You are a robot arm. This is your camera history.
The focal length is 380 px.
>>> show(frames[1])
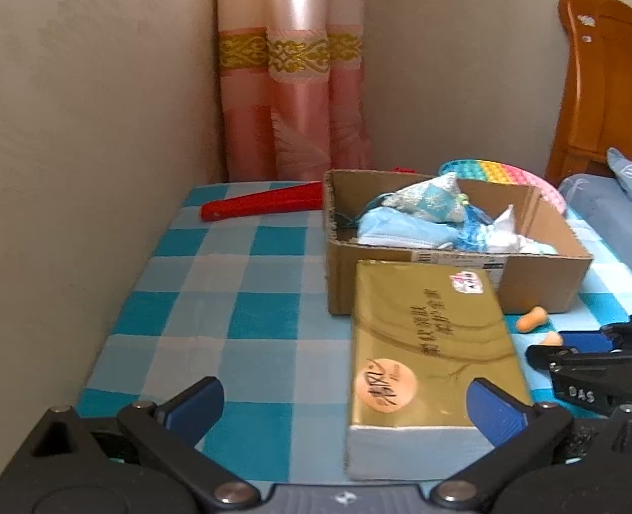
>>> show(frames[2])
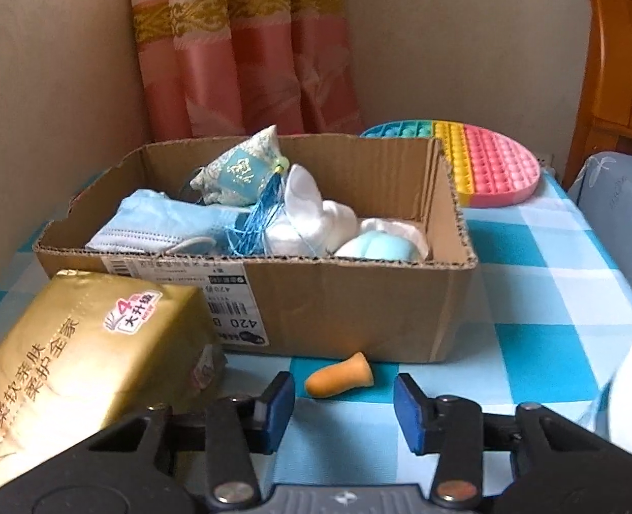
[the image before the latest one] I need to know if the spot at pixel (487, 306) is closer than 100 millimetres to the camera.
no
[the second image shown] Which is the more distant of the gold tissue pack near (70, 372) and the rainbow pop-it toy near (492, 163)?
rainbow pop-it toy
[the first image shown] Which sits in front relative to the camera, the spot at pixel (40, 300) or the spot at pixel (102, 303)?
spot at pixel (40, 300)
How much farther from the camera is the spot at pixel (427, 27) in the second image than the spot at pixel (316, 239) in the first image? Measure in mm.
428
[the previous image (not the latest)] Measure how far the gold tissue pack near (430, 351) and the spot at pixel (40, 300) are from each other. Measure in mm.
245
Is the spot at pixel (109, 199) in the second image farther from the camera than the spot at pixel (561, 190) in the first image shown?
no
